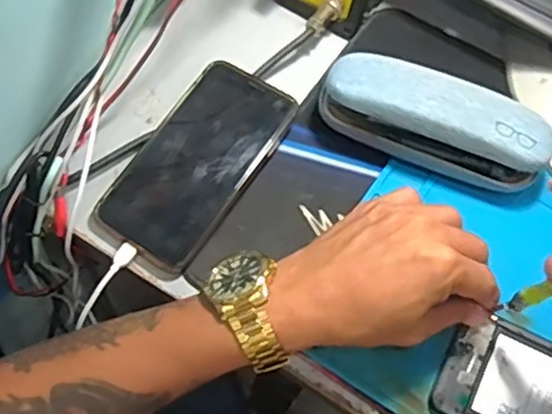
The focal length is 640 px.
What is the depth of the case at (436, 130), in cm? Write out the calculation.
Edge pixels: (324, 79), (550, 161)
Real size parallel to the image plane ≈ 17.0 cm
Size in the image = sqrt((550 - 324)^2 + (161 - 79)^2) = 240 px
Depth = focal length * real size / size in the image = 640 * 17.0 / 240 = 45.3 cm
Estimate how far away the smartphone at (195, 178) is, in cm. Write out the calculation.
Edge pixels: (259, 79), (134, 246)
Real size parallel to the image plane ≈ 15.1 cm
Size in the image = sqrt((259 - 134)^2 + (246 - 79)^2) = 209 px
Depth = focal length * real size / size in the image = 640 * 15.1 / 209 = 46.2 cm
